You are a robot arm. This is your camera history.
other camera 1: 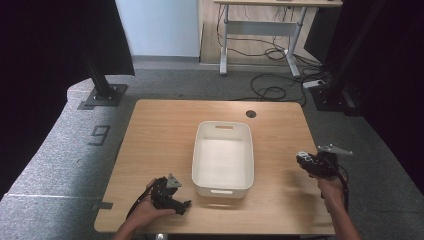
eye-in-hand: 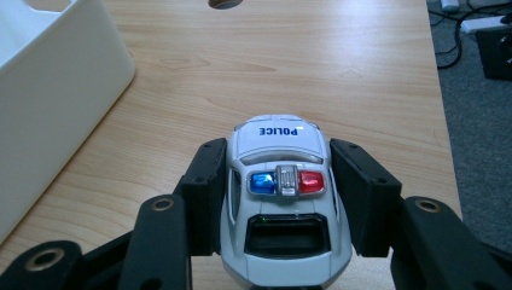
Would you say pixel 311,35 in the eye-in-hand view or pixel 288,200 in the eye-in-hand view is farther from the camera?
Pixel 311,35 in the eye-in-hand view.
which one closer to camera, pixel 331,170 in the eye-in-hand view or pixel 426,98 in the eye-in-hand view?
Pixel 331,170 in the eye-in-hand view.
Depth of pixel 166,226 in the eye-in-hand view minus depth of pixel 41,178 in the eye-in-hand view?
-14.4 centimeters.
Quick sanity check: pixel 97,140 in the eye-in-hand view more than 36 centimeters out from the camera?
No.
